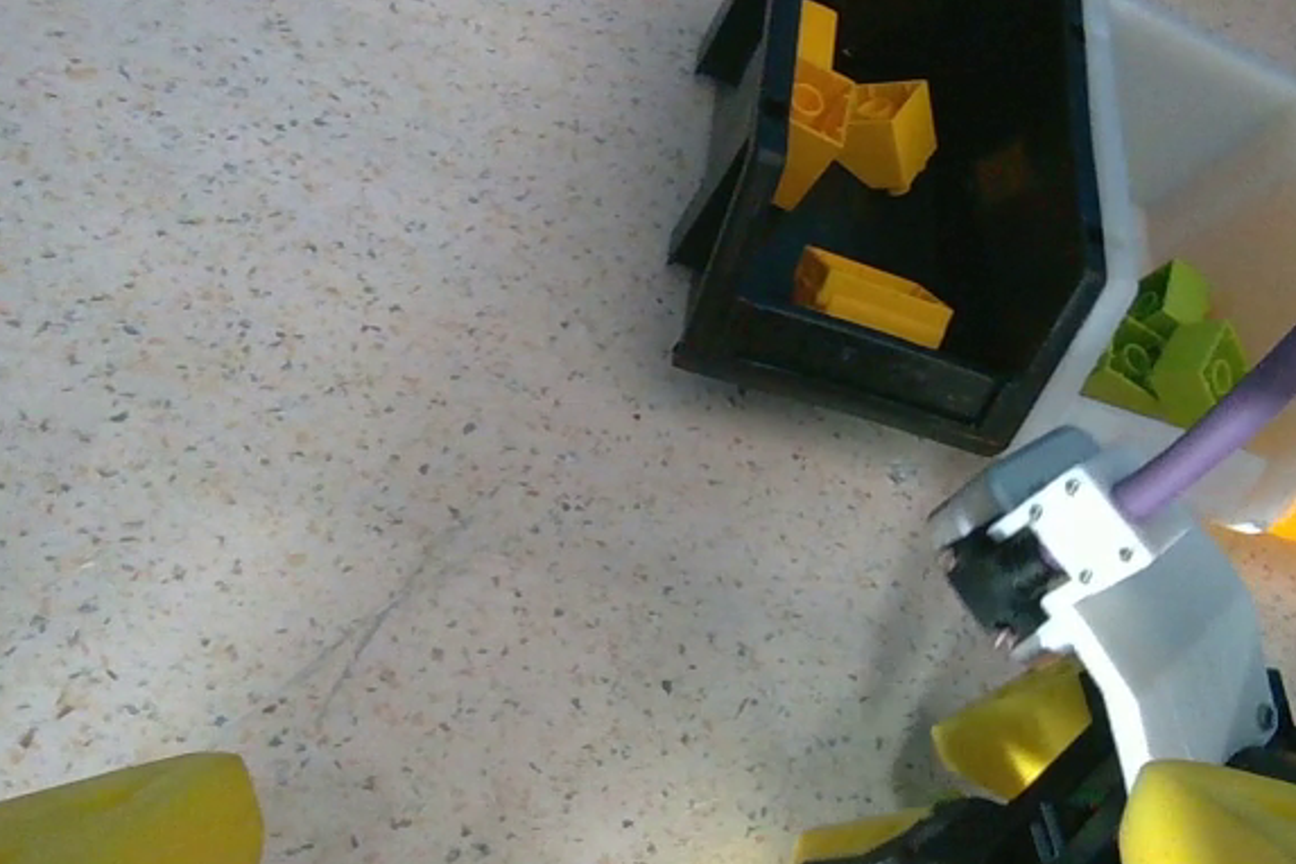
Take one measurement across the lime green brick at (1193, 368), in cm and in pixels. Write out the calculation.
True span: about 3.8 cm
Edges: (1161, 401), (1231, 331)
Apparent span = sqrt((1231 - 1161)^2 + (401 - 331)^2) = 99 px
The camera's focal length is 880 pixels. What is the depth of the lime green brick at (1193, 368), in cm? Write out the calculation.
Depth = focal length * true span / apparent span = 880 * 3.8 / 99 = 33.8 cm
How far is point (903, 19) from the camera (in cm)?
33.8
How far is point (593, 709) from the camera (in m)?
0.25
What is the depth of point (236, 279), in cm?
25.5
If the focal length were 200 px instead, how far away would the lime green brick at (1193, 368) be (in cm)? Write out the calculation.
Depth = focal length * true span / apparent span = 200 * 3.8 / 99 = 7.7 cm
